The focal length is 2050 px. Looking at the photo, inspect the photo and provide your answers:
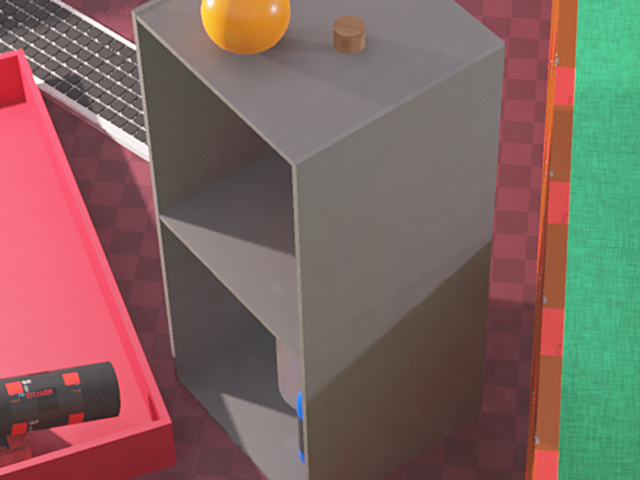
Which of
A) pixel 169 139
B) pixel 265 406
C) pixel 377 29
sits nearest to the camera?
pixel 377 29

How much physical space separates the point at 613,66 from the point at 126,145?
4.833 ft

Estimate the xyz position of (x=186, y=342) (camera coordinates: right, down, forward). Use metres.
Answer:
(-0.144, 0.110, 2.209)

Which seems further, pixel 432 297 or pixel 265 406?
pixel 265 406

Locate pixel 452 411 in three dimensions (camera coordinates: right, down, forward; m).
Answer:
(0.140, 0.181, 2.165)

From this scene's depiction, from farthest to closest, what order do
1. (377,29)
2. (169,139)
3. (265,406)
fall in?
(265,406) → (169,139) → (377,29)

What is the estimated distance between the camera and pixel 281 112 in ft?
5.754

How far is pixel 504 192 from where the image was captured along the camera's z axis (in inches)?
95.37

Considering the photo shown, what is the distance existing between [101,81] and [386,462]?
67.3cm

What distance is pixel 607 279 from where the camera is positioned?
11.117ft

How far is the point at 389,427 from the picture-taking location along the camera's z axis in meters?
2.098

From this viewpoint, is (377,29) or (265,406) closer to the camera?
(377,29)

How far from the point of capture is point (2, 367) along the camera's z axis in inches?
88.99

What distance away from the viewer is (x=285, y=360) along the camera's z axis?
2.161 m

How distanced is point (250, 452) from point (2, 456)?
0.260m

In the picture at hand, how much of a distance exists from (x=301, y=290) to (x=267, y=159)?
285 mm

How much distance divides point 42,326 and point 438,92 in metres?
0.698

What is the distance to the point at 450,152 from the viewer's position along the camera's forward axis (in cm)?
185.3

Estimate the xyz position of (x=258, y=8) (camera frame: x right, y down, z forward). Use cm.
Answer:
(-5.2, -19.7, 175.1)

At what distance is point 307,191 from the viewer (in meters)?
1.747

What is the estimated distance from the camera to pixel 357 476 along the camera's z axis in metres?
2.119

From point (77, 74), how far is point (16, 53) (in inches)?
3.57

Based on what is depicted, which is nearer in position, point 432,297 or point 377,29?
point 377,29
